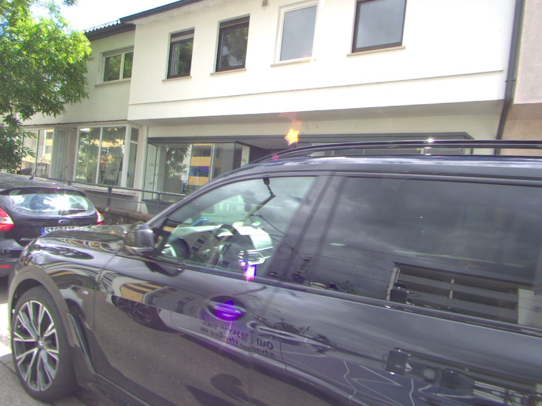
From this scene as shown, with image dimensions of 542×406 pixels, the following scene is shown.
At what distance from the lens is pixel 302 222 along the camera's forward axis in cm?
146

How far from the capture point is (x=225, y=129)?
33.1 ft

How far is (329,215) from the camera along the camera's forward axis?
145 centimetres

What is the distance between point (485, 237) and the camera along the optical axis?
120cm

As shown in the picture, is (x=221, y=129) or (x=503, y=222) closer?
(x=503, y=222)

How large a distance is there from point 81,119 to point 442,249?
15.5 m

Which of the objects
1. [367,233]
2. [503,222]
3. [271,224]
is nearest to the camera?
[503,222]

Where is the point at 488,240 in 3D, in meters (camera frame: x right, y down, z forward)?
(0.77, 0.13, 1.22)

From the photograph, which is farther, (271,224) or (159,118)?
(159,118)

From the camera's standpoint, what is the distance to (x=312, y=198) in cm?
147

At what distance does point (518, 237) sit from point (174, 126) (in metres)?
10.9

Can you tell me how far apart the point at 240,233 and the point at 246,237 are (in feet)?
0.28

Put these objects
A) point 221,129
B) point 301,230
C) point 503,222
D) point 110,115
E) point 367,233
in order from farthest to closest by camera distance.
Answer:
point 110,115 → point 221,129 → point 301,230 → point 367,233 → point 503,222

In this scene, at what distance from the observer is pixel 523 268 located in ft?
4.41

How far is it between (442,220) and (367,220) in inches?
10.9

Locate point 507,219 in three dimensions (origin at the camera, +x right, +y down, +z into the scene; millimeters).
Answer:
(810, 54, 1179)

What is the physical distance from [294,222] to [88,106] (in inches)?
581

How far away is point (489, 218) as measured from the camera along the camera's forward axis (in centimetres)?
113

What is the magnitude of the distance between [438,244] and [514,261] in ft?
0.87

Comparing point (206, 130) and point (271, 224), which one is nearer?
point (271, 224)

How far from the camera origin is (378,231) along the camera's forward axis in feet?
4.43

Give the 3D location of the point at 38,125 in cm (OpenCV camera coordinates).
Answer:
(-1093, -349, 1534)

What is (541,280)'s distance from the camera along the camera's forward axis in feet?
4.49
